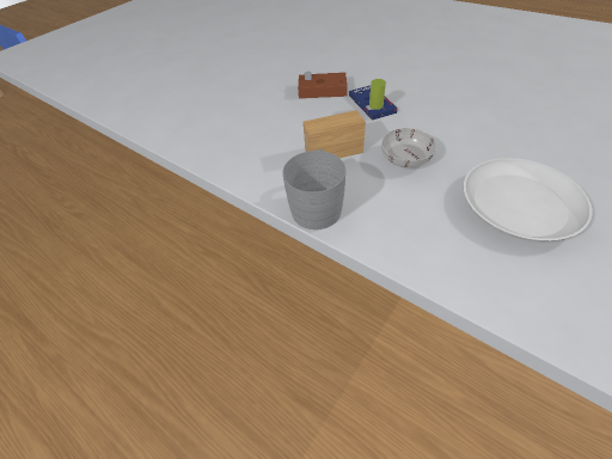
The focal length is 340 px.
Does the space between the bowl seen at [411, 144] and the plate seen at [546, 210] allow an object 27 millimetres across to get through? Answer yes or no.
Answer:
Yes
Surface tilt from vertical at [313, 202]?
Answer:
About 2°
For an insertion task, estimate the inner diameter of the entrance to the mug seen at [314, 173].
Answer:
About 76 millimetres
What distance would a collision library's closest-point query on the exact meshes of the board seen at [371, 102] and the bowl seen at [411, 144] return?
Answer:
About 76 millimetres
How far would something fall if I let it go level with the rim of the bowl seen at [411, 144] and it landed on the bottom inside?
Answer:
About 22 millimetres
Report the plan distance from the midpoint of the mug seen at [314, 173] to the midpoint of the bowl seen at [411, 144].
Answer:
About 177 millimetres
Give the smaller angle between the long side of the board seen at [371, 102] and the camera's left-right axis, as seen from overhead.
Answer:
About 69°
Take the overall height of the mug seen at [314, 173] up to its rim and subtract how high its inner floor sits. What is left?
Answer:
About 70 millimetres
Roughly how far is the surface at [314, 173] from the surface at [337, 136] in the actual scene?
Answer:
About 83 millimetres
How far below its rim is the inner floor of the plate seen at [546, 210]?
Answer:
About 16 millimetres
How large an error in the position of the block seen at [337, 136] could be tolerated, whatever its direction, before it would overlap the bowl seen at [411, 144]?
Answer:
About 27 millimetres
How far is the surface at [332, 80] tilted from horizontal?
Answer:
About 2°
